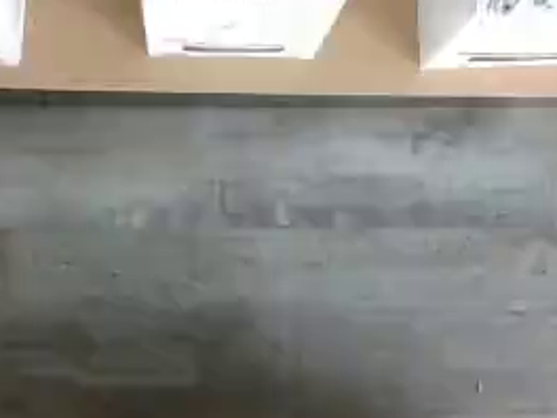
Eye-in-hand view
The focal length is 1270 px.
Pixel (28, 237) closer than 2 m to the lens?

Yes.

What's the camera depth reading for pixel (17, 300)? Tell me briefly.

Approximately 0.976 m.

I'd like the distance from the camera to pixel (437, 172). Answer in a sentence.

I'd estimate 1.011 m.

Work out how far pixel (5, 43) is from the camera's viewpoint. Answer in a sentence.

Pixel (5, 43) sits about 0.861 m away.

